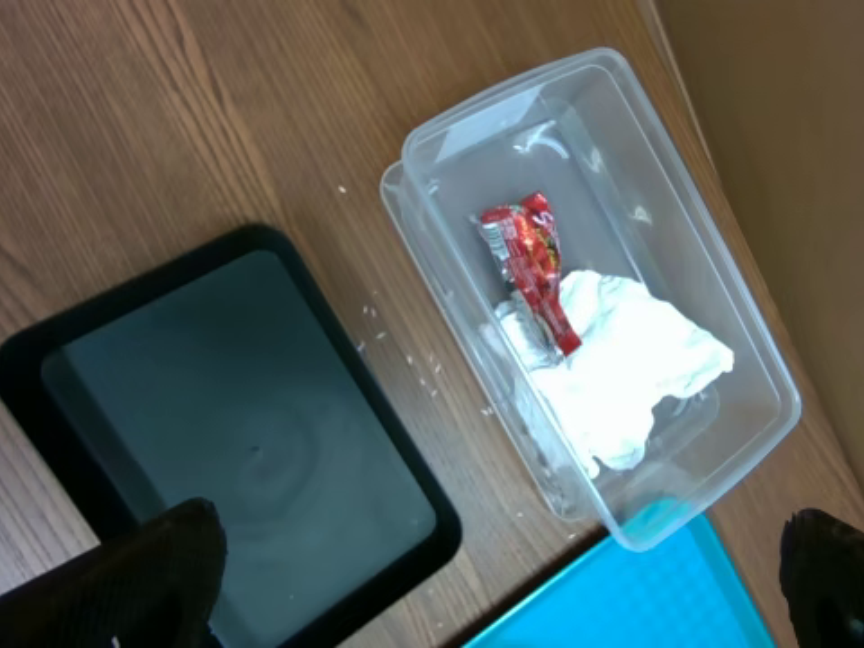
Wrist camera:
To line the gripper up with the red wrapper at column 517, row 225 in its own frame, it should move 0.8 cm right and 6.4 cm down.
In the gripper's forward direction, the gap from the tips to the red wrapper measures 38.7 cm.
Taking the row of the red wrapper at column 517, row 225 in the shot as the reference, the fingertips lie below it.
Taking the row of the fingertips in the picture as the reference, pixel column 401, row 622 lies below it.
